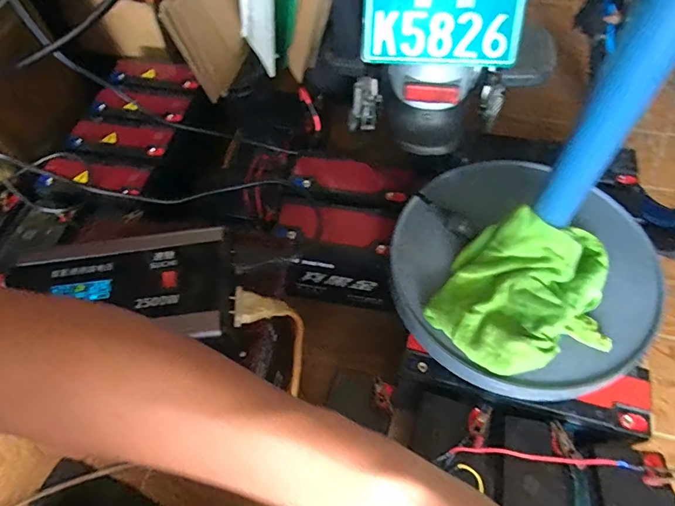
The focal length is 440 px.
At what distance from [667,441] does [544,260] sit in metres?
0.370

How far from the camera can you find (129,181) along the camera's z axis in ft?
2.126

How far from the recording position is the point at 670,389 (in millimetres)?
623

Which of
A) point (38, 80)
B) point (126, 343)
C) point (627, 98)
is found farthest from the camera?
point (38, 80)

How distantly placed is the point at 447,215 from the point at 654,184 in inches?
21.62

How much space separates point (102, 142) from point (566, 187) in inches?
25.40

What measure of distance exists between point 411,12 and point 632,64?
258mm

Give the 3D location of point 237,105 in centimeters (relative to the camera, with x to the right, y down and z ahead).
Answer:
(-18.8, -27.8, 83.4)

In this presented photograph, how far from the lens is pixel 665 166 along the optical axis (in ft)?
2.758

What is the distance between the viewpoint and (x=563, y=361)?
0.462 meters

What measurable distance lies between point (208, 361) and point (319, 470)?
0.077 meters

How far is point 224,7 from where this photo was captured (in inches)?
27.22

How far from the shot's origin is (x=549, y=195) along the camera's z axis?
1.315ft

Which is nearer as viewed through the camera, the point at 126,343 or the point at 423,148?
the point at 126,343

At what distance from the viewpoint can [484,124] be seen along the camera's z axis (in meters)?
0.732

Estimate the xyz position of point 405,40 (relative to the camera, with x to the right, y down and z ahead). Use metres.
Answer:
(0.075, -0.232, 0.486)

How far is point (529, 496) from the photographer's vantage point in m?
0.422

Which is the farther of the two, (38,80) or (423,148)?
(38,80)

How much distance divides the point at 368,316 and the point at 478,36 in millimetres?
402

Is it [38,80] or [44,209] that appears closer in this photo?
[44,209]

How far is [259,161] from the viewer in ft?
2.185

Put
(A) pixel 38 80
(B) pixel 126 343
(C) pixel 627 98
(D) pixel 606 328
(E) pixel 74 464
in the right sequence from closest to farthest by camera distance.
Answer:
(B) pixel 126 343 → (C) pixel 627 98 → (D) pixel 606 328 → (E) pixel 74 464 → (A) pixel 38 80

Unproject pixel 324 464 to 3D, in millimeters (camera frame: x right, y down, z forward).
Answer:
(-6, 101, 212)
